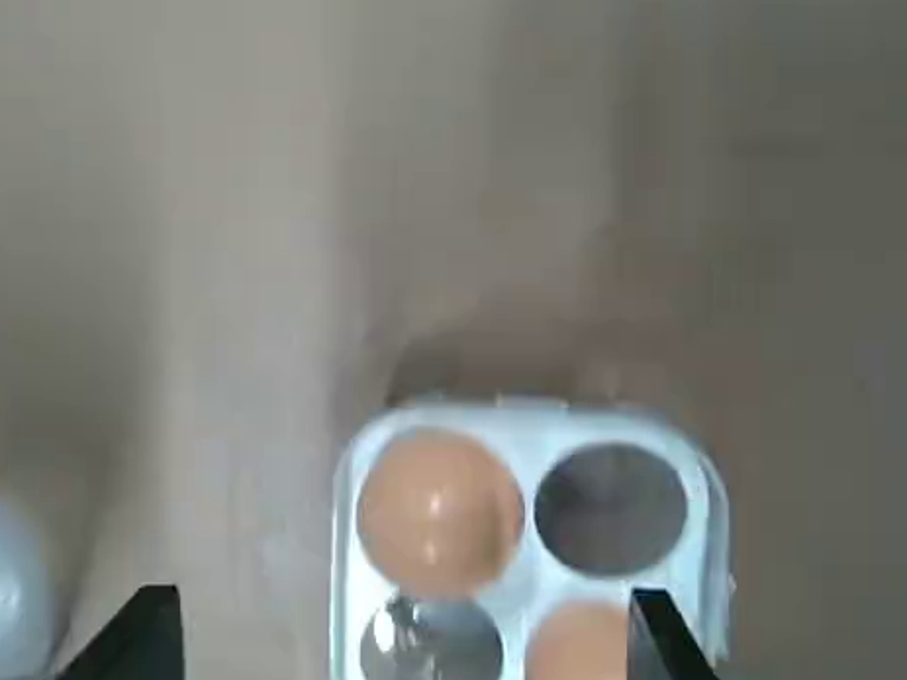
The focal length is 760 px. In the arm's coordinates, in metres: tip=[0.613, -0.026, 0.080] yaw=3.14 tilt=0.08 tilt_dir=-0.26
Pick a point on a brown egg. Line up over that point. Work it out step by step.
Brown egg: at (439, 502)
Where the gripper would land: (427, 548)
Offset right in the image ≈ 0.003 m
Offset up in the image ≈ 0.011 m
Image right, in the arm's axes = (cos(yaw), sin(yaw)) = (cos(3.14), sin(3.14)) = (-1.000, 0.002)
Image up, in the arm's axes = (-sin(yaw), cos(yaw)) = (-0.002, -1.000)
Move = offset right × image right + offset up × image up = 0.003 × (-1.000, 0.002) + 0.011 × (-0.002, -1.000) = (-0.003, -0.011) m
New position = tip + move = (0.613, -0.026) + (-0.003, -0.011) = (0.610, -0.037) m
Distance to move = √((-0.003)² + (-0.011)²) = 0.011 m
Lined up before the move (within 0.02 m)? 0.011 < 0.02, so yes
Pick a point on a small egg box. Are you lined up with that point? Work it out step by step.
Small egg box: at (627, 510)
Where the gripper would land: (427, 548)
Offset right in the image ≈ 0.053 m
Offset up in the image ≈ 0.000 m
Image right, in the arm's axes = (cos(yaw), sin(yaw)) = (cos(3.14), sin(3.14)) = (-1.000, 0.002)
Image up, in the arm's axes = (-sin(yaw), cos(yaw)) = (-0.002, -1.000)
Move = offset right × image right + offset up × image up = 0.053 × (-1.000, 0.002) + 0.000 × (-0.002, -1.000) = (-0.053, 0.000) m
New position = tip + move = (0.613, -0.026) + (-0.053, 0.000) = (0.560, -0.026) m
Distance to move = √((-0.053)² + 0.000²) = 0.053 m
Lined up (within 0.02 m)? 0.053 ≥ 0.02, so no
